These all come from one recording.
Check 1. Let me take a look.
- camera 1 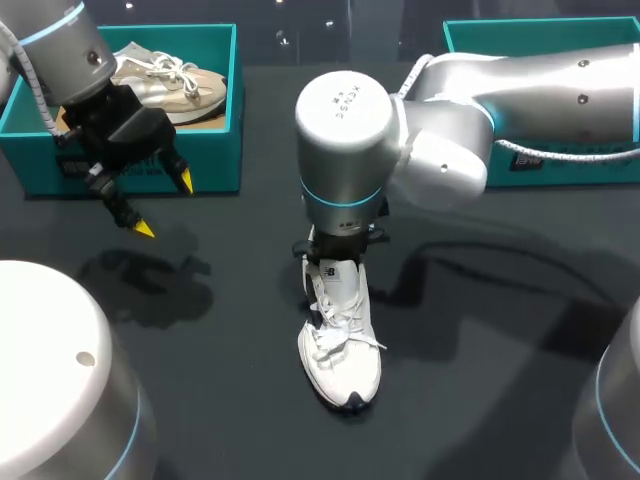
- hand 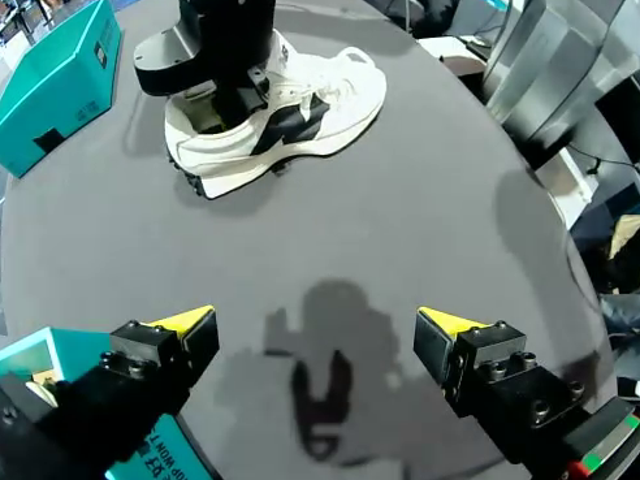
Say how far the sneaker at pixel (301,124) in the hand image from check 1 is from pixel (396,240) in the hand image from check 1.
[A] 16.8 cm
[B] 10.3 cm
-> A
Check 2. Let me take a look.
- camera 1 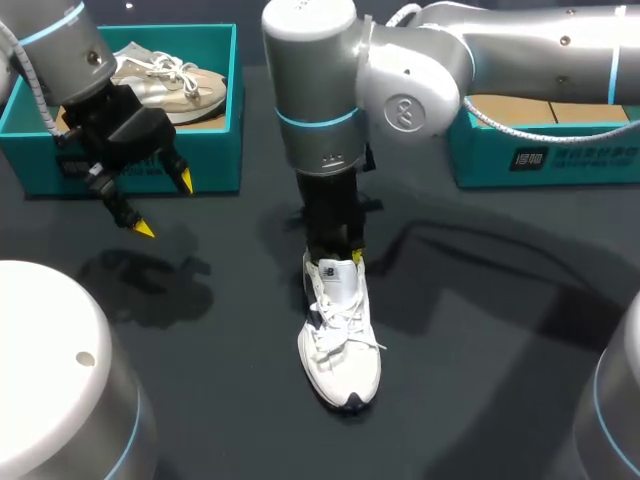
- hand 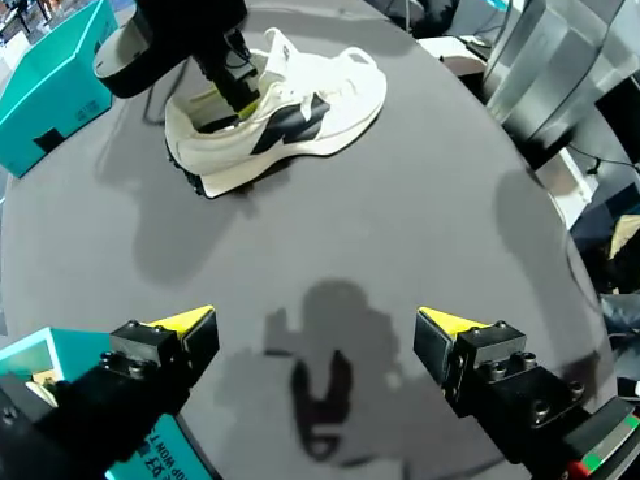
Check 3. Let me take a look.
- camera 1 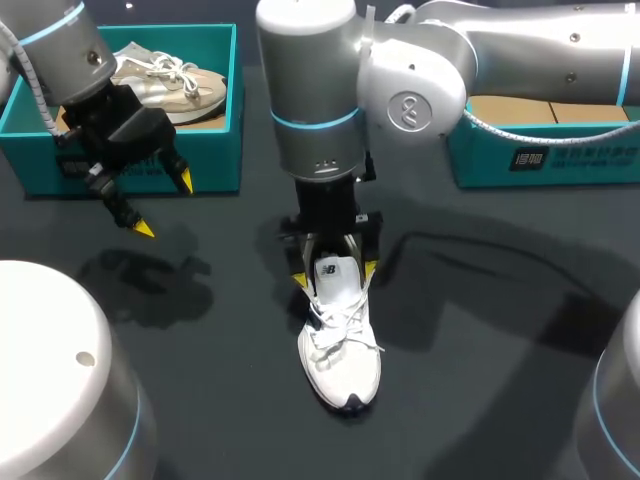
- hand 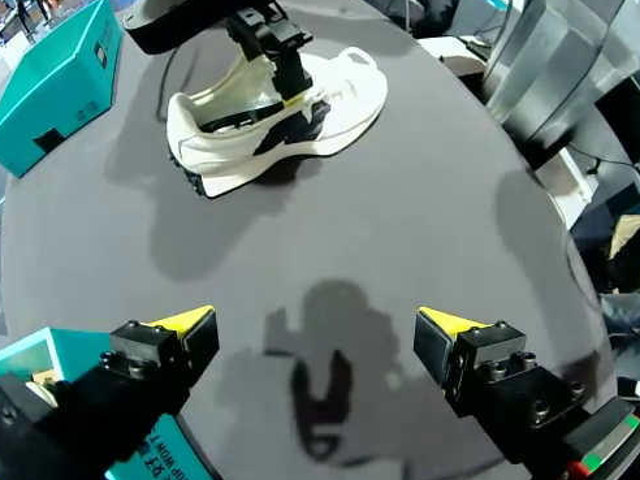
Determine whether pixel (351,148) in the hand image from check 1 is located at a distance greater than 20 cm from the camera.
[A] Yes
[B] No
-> A
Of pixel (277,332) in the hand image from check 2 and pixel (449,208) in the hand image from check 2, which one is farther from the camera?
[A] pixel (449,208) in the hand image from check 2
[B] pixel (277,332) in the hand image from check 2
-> A
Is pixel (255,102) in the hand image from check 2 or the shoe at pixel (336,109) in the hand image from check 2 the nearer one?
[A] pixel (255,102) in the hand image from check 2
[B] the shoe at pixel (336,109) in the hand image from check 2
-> A
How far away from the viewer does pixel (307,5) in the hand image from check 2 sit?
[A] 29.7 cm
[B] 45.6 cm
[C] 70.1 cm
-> B
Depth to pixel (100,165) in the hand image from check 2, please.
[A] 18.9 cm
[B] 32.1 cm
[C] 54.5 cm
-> B
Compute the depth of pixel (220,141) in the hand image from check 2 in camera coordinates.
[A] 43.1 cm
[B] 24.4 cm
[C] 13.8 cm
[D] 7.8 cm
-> B
